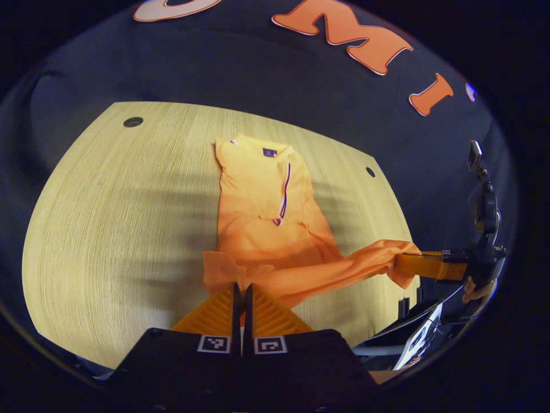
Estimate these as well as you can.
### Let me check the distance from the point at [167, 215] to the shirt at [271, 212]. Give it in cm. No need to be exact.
around 18 centimeters

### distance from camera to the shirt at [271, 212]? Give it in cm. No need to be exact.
around 33 centimeters

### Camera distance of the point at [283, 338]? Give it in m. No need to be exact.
around 0.07 meters

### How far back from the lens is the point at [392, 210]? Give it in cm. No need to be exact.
around 58 centimeters

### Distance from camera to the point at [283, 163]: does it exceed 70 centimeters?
no

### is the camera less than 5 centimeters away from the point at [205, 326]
no

